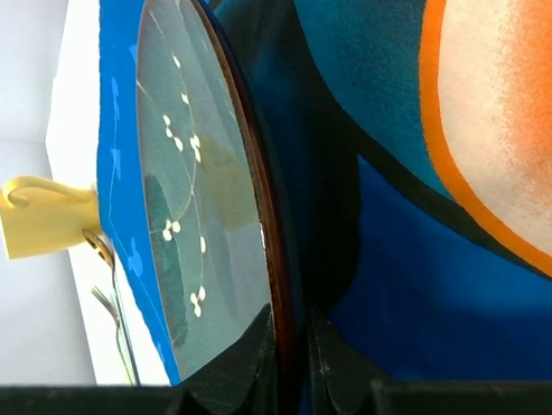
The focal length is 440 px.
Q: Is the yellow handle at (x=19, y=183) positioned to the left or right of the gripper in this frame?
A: Left
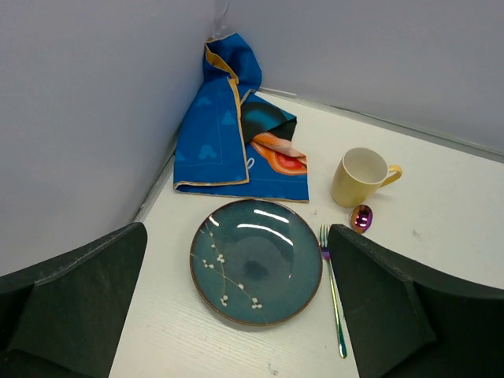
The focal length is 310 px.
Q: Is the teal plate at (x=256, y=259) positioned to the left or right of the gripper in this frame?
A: Right
